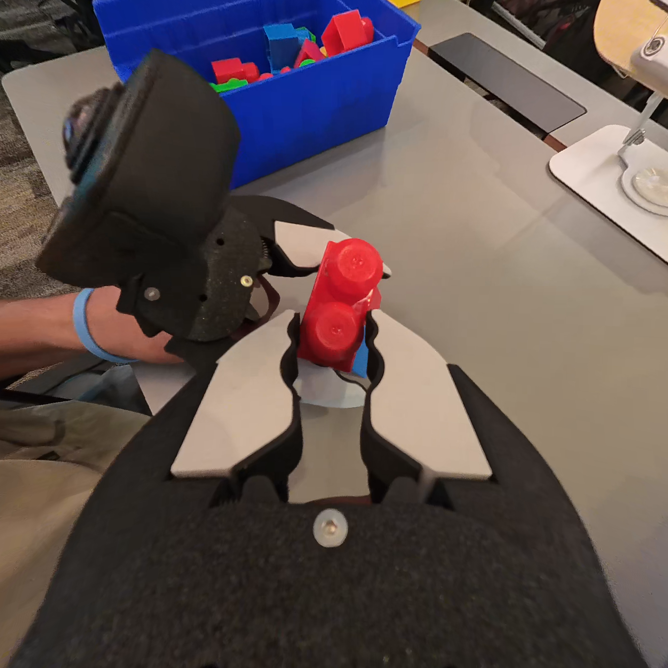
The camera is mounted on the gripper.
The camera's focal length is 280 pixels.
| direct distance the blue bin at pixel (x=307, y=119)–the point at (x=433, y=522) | 38.3 cm. |
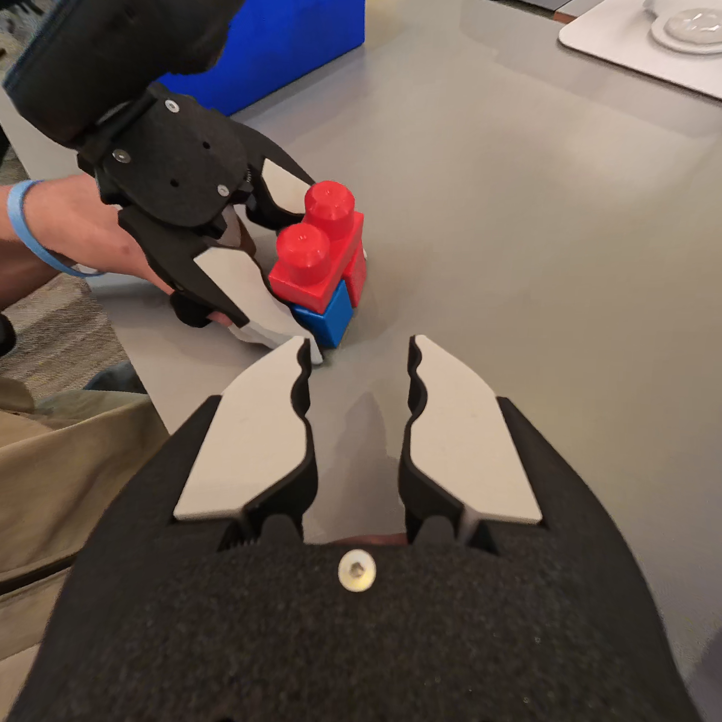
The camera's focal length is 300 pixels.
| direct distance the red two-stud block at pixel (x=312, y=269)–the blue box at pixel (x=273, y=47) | 34.6 cm. |
